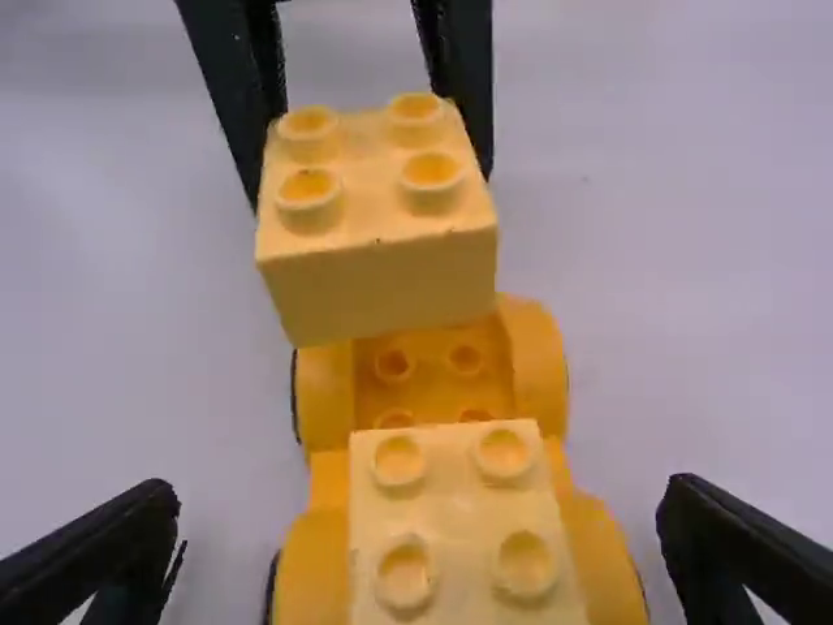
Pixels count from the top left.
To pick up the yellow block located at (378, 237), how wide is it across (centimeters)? About 3.1 cm.
